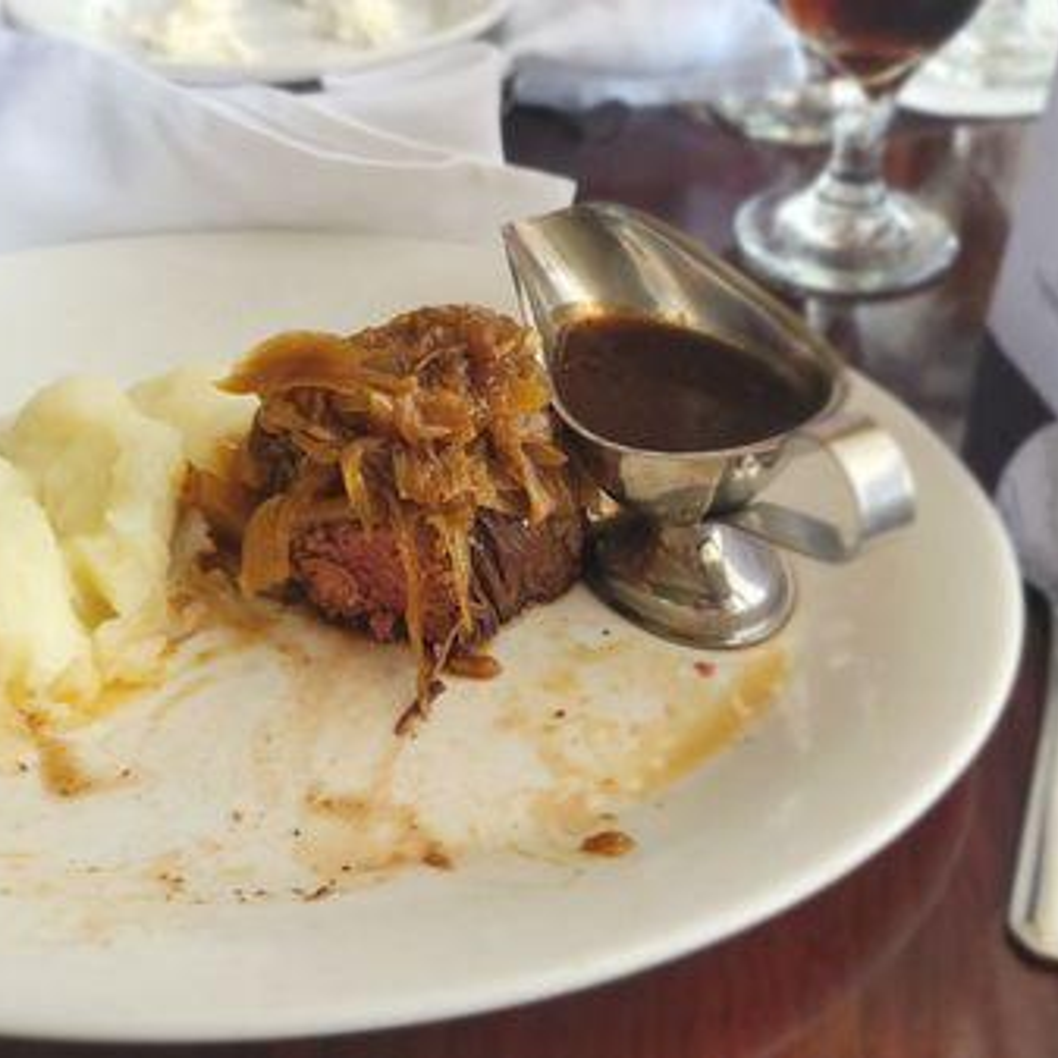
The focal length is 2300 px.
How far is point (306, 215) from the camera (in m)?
0.586
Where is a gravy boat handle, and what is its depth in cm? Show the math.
Pixel: (861, 481)
Edge pixels: (767, 541), (899, 447)
Size in pixels = sqrt((899 - 767)**2 + (541 - 447)**2) = 162 px
True size ~ 3.4 cm
Distance from the camera = focal length * true size / size in pixels = 2300 * 3.4 / 162 = 48.3 cm
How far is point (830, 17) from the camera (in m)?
0.611
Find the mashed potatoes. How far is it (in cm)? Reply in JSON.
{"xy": [14, 569], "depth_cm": 47.3}
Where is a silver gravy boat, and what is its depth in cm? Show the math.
Pixel: (714, 494)
Edge pixels: (585, 205), (789, 616)
Size in pixels = sqrt((789 - 585)**2 + (616 - 205)**2) = 459 px
True size ~ 10.1 cm
Distance from the camera = focal length * true size / size in pixels = 2300 * 10.1 / 459 = 50.6 cm
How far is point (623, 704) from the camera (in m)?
0.486
